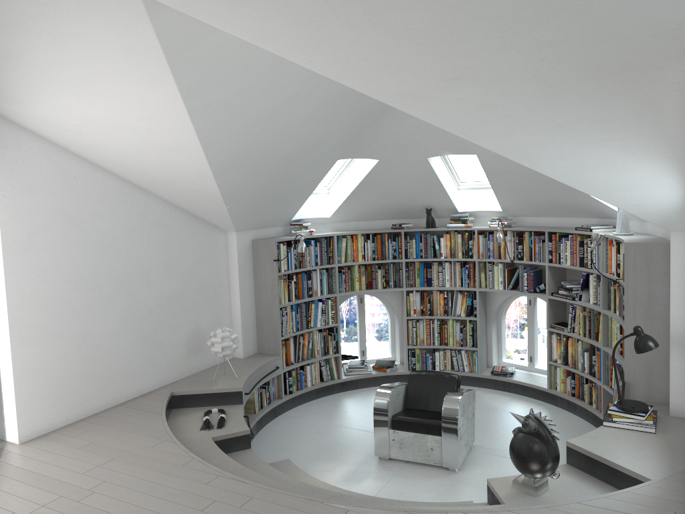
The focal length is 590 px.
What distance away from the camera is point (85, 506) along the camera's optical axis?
12.1 feet

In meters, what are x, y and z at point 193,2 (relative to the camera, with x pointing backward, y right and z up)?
(-2.81, -0.71, 1.12)

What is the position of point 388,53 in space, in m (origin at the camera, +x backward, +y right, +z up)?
(-2.95, 0.23, 0.92)

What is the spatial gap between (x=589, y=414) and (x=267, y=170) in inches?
168

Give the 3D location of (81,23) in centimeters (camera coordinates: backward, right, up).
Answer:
(-314, -138, 114)

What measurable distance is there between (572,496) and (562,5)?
3.10 metres

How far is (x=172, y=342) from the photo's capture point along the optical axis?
609cm

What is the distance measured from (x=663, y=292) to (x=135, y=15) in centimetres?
446

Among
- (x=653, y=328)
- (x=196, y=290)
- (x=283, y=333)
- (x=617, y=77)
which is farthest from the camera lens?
(x=283, y=333)

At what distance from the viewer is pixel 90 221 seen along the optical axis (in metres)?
5.25

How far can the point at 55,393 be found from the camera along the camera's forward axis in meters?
4.96

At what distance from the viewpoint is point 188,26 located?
3.21 metres

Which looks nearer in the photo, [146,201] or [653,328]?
[653,328]

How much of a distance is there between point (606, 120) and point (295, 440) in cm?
451

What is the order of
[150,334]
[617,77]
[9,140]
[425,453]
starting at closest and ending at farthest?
[617,77], [9,140], [425,453], [150,334]

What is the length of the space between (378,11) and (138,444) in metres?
3.68

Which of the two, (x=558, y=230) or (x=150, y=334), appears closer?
(x=150, y=334)

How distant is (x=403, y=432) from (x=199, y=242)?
9.50 feet

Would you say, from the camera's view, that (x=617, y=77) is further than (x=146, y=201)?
No

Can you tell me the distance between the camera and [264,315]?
23.0ft

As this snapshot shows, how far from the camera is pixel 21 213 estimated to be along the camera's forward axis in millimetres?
4697

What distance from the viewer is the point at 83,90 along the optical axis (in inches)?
154

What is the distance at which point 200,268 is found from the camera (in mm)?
6443
